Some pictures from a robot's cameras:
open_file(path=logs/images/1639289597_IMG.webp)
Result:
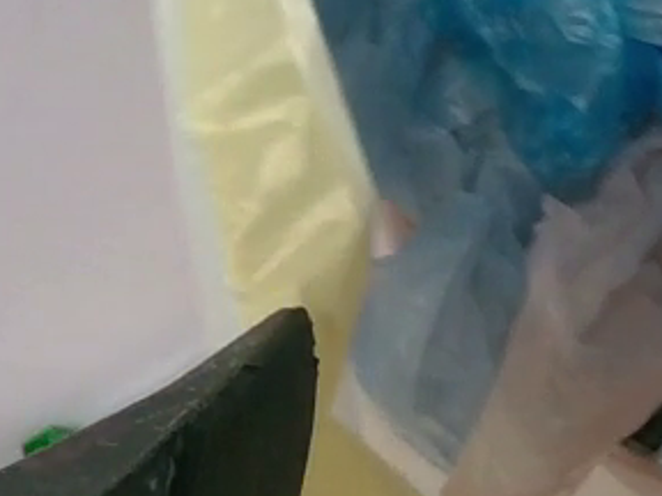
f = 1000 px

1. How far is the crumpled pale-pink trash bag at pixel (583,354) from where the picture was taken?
about 18.7 cm
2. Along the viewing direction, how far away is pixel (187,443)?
about 9.9 cm
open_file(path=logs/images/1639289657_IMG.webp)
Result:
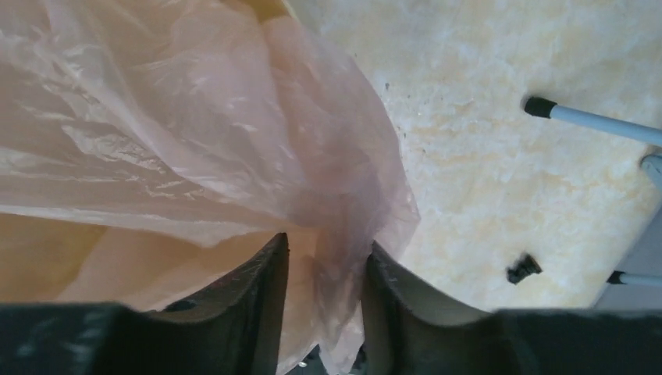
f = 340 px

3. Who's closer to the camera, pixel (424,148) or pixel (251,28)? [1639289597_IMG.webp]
pixel (251,28)
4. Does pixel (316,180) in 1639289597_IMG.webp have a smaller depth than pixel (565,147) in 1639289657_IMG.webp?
yep
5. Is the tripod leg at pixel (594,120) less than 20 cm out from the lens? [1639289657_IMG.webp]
nope
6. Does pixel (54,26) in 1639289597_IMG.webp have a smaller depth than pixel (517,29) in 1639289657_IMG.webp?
nope
